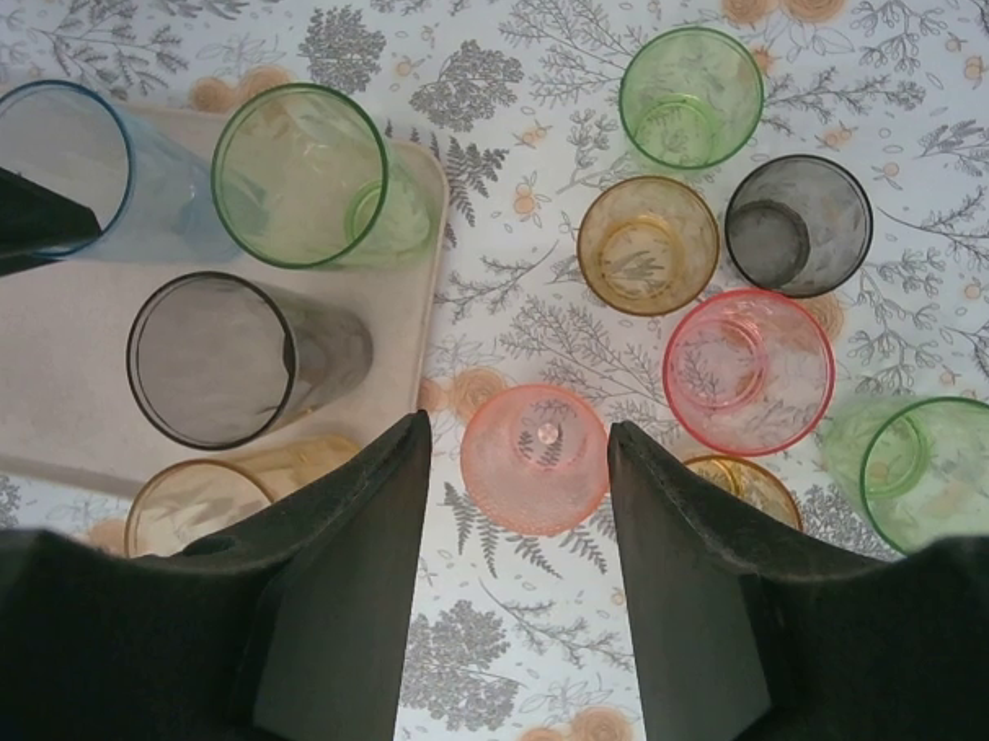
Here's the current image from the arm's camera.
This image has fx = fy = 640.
The tray at <74, 430> lies ahead of the gripper tips, along the gripper axis, by 16.7 centimetres.
The side-to-side move that centers the gripper on the tray at <74, 430> is 32.2 centimetres to the left.
